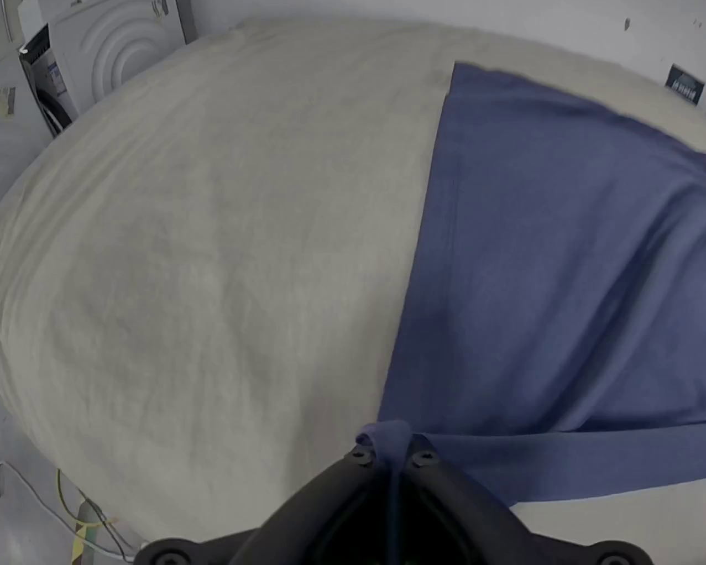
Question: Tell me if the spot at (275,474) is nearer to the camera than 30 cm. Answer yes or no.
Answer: yes

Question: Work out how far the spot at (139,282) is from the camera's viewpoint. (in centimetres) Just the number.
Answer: 17.7

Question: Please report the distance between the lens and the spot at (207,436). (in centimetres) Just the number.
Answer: 12.1

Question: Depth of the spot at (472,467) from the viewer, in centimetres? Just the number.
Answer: 10.1

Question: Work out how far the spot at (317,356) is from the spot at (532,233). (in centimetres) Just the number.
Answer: 14.1

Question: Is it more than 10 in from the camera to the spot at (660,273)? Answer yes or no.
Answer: no

